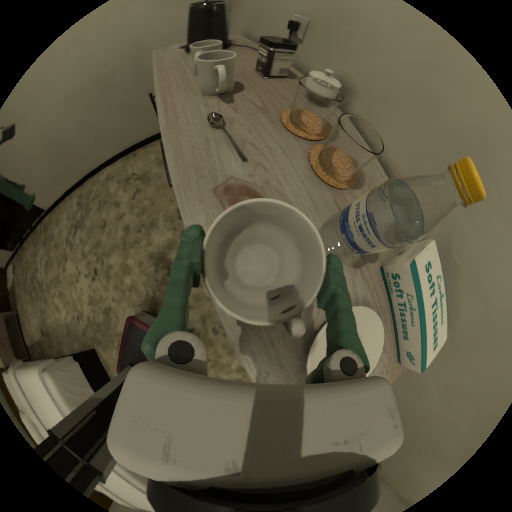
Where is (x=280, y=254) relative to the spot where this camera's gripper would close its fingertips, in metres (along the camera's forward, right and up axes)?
(0.034, 0.017, 0.001)

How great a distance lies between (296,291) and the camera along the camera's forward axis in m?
0.143

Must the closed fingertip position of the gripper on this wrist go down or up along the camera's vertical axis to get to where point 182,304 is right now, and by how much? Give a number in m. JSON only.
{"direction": "down", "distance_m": 0.022}

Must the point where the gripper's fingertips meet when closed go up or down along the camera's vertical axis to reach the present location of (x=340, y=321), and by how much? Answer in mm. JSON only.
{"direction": "down", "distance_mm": 35}

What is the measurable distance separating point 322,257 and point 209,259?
0.081 metres

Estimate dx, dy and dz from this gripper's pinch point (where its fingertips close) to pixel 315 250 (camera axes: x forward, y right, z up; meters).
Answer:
(-0.006, 0.039, 0.004)

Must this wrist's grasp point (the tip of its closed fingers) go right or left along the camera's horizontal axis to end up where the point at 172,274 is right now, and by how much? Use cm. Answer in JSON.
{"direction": "left", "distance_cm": 4.9}

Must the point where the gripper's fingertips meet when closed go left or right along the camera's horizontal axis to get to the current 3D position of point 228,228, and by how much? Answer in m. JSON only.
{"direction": "left", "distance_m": 0.028}

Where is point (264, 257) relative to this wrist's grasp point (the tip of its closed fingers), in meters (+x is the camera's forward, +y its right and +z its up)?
(0.037, 0.002, -0.002)

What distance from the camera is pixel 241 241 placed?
164 mm

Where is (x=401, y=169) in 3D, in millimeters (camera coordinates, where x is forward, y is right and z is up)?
(259, 313, 186)

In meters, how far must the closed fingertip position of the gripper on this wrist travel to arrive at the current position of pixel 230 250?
0.038

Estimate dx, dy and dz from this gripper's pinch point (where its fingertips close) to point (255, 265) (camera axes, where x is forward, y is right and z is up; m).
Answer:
(0.035, -0.007, -0.010)

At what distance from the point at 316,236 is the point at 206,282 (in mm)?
83

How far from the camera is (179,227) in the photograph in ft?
3.321

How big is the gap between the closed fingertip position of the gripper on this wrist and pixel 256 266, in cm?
3.7

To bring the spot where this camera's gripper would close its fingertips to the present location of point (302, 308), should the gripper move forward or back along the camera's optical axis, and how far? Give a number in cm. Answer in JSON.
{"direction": "back", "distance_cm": 2.0}

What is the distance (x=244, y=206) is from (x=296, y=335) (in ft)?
0.333

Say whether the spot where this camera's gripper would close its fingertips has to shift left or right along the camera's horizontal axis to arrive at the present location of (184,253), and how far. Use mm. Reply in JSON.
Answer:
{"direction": "left", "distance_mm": 49}

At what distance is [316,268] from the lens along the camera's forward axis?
0.129 meters
